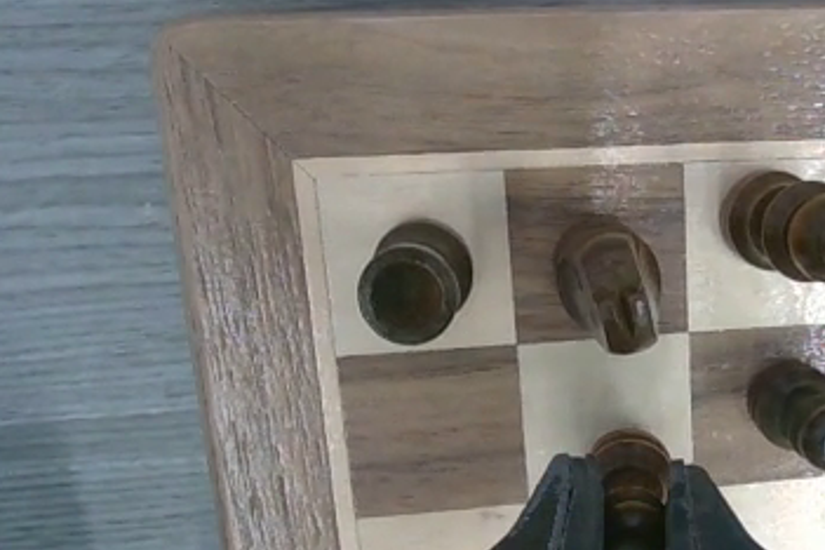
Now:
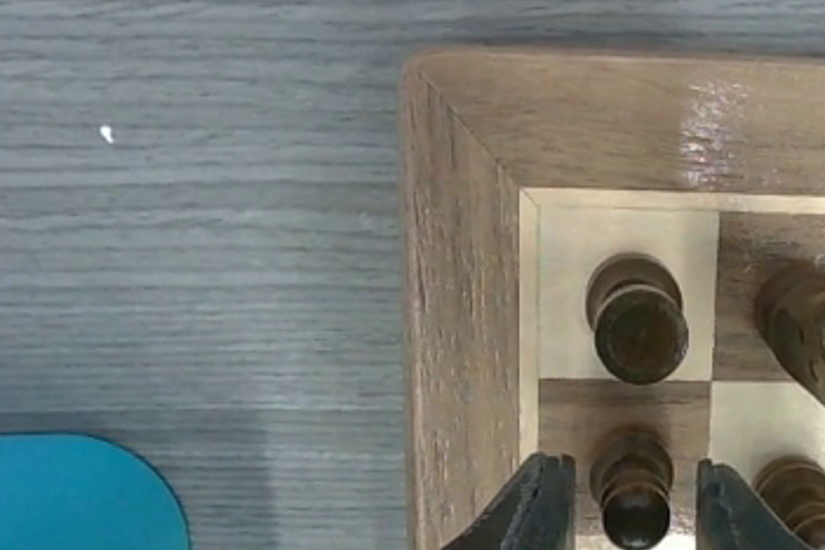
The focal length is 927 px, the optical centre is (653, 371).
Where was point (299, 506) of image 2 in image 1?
[114, 519]
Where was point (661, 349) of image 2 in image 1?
[431, 307]
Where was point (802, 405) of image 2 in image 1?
[613, 361]
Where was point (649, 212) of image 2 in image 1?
[432, 175]
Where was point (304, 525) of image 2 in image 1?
[122, 538]
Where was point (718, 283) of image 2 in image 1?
[511, 243]
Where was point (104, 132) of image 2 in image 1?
out of view
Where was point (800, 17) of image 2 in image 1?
out of view
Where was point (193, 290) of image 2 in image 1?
out of view
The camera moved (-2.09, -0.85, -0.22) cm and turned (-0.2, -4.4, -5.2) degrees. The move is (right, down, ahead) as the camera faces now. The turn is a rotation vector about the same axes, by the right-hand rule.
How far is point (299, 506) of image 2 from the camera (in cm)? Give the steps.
In image 1: (114, 519)
Lens distortion: small
With the camera's turn undone = (114, 519) rotated by (0.2, 4.4, 5.2) degrees = (195, 465)
Disparity in x = 195 - 299 = -104 px
Pixels from centre = 195 - 653 = -458 px
Depth = (focal length × move right - pixels from centre × move ahead) / disparity = (927 × (-2.09) - (-458) × (-0.22)) / (-104) = (-1937.43 - 100.76) / (-104) = -2038.19 / (-104) = 19.6 cm
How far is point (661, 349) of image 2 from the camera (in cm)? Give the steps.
In image 1: (431, 307)
Lens distortion: small
With the camera's turn undone = (431, 307) rotated by (0.2, 4.4, 5.2) degrees = (512, 288)
Disparity in x = 512 - 661 = -149 px
Pixels from centre = 512 - 653 = -141 px
Depth = (focal length × move right - pixels from centre × move ahead) / disparity = (927 × (-2.09) - (-141) × (-0.22)) / (-149) = (-1937.43 - 31.02) / (-149) = -1968.45 / (-149) = 13.2 cm
